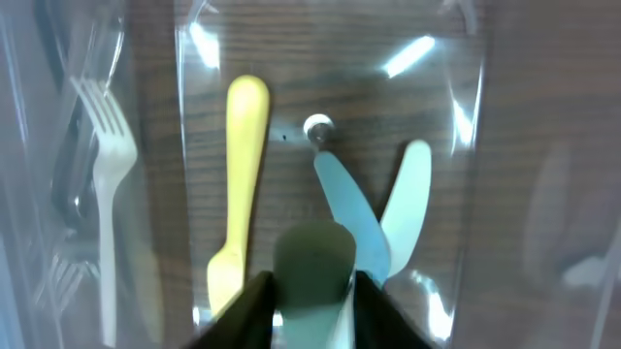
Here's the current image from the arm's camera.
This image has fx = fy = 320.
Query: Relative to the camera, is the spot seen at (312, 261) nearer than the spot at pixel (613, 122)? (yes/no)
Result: yes
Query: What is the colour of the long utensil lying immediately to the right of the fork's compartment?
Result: Yellow
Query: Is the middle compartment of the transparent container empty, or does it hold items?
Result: The middle compartment holds several utensils.
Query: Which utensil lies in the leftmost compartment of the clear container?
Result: A white fork
